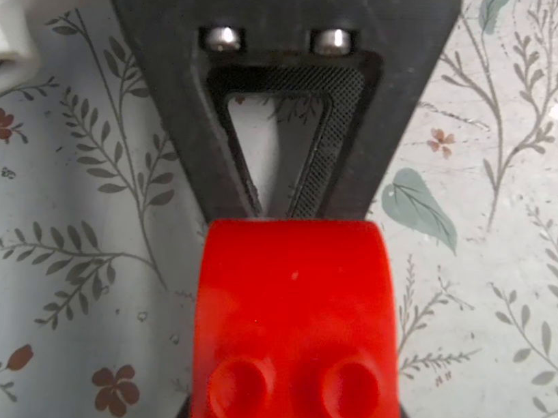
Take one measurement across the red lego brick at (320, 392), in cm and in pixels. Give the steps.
Physical size ≈ 3.1 cm
Opposite edges: (192, 392), (397, 392)
Size in the image = 397 - 192 = 205 px
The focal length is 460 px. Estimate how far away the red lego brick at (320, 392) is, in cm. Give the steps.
Distance = focal length * physical size / size in the image = 460 * 3.1 / 205 = 7.0 cm
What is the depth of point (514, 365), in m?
0.162
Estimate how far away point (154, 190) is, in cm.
18.0
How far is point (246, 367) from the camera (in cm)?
7.0
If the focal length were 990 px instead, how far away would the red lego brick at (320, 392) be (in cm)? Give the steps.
Distance = focal length * physical size / size in the image = 990 * 3.1 / 205 = 15.0 cm
